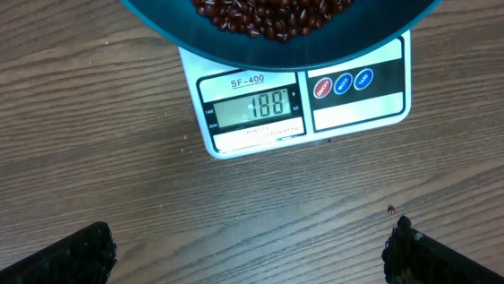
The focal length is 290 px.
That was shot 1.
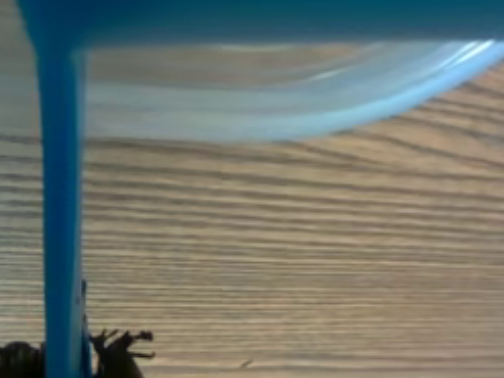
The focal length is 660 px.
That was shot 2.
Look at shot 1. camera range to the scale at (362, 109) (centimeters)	20.9
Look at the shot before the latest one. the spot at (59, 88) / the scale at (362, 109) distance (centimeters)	22.4
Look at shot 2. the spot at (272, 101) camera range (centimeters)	17.5
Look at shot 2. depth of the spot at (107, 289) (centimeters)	20.3
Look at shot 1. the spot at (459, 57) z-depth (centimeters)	21.5
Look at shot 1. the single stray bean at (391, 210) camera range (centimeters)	24.5
